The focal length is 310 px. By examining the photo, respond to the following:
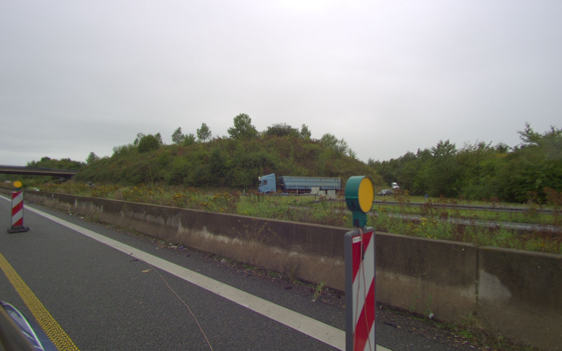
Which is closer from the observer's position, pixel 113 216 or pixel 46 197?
pixel 113 216

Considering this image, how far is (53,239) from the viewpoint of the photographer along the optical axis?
7.65 m

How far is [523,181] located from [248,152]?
51588 millimetres

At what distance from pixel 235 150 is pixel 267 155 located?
9.02m

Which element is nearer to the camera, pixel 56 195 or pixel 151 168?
pixel 56 195

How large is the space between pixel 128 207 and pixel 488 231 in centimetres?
921

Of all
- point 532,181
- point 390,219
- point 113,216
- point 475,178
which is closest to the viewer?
point 390,219

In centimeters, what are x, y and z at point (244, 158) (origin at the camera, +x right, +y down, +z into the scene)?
(-754, -339, 6215)

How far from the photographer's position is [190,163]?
66.4m

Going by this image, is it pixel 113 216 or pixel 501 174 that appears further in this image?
pixel 501 174

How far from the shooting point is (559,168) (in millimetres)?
25666

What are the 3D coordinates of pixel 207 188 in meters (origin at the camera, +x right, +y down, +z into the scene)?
(-14.50, 2.45, 60.15)

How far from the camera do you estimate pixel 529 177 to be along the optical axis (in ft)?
86.6

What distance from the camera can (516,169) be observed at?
28097mm

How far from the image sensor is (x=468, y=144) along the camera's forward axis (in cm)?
4111

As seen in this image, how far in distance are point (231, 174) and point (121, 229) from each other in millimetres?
51196

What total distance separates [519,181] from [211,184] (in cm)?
4760

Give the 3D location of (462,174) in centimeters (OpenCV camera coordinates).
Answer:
(2179, -16, 3734)

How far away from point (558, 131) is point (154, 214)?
36.3 meters

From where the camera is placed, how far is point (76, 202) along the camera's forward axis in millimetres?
13854

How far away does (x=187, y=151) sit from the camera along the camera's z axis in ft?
252

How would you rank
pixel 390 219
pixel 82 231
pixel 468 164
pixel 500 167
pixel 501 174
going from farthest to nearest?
pixel 468 164 > pixel 500 167 > pixel 501 174 > pixel 82 231 > pixel 390 219

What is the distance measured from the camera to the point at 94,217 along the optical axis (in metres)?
10.6
